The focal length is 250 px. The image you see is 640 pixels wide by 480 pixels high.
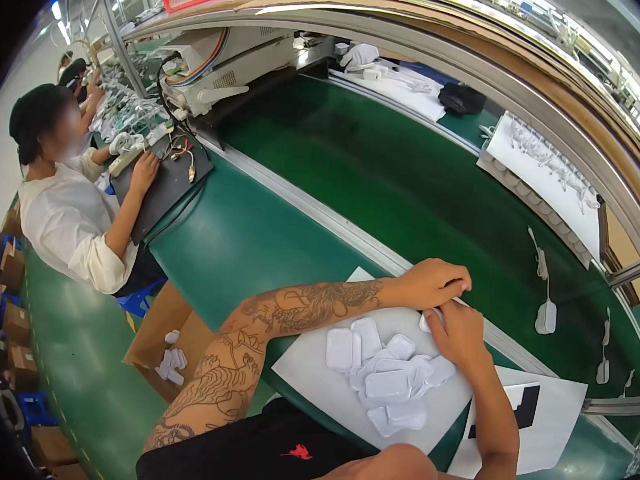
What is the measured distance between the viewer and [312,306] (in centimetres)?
36.4

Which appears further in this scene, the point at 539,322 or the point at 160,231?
the point at 160,231

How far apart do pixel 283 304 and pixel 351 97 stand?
2.891ft

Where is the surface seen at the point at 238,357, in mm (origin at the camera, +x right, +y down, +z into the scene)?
(-102, 141, 265)

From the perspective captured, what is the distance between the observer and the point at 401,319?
0.398 metres

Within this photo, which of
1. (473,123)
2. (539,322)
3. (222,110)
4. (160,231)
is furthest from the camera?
(473,123)

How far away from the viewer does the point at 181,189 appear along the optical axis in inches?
21.70

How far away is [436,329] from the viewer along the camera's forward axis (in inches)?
14.10

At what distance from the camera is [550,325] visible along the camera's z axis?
1.112 ft

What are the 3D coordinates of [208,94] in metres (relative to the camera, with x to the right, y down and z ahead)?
(-0.285, -0.363, 0.489)

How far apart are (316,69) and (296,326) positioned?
2.587 ft

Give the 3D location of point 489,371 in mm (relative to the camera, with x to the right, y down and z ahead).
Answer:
(279, 219, 294)

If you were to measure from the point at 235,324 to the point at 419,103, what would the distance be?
0.781 metres

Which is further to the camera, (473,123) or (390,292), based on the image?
(473,123)

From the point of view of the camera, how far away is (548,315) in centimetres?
34.7

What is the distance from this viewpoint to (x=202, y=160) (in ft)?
1.919

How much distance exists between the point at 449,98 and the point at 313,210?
60.3 cm

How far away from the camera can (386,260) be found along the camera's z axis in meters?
0.454

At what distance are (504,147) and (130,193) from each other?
1058 millimetres

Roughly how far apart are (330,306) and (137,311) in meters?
1.004

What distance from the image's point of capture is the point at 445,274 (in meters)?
0.356

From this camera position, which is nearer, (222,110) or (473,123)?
(222,110)

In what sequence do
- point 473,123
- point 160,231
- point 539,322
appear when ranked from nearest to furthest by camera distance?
point 539,322 → point 160,231 → point 473,123
